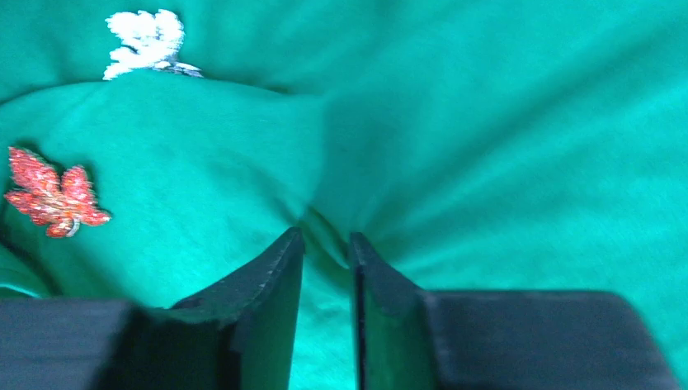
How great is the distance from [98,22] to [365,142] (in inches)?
4.53

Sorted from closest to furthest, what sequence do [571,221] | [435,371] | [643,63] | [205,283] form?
[435,371], [643,63], [571,221], [205,283]

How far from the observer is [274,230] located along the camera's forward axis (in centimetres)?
15.5

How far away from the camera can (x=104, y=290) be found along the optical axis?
6.93 inches

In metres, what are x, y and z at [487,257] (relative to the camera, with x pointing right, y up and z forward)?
(0.060, -0.026, 0.149)

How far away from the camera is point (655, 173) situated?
128 mm

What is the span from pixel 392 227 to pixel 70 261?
0.524 ft

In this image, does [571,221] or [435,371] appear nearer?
[435,371]

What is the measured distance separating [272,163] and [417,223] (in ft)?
0.21

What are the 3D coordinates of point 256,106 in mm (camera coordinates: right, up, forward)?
(-35, 35, 138)

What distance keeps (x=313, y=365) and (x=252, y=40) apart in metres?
0.15

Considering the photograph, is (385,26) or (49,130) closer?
(385,26)

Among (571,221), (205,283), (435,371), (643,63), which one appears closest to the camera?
(435,371)

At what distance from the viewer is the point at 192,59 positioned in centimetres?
13.8

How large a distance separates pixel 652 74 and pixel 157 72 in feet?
0.59

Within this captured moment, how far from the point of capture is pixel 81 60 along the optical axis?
14.1 cm

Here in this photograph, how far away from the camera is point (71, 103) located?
146 millimetres

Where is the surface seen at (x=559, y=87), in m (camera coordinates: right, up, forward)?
(0.076, 0.038, 0.125)

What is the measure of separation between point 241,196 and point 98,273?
0.09m

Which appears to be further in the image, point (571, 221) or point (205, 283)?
point (205, 283)

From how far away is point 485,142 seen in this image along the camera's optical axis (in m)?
0.14

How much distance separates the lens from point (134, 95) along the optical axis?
143 mm

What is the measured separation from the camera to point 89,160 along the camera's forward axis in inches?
6.12
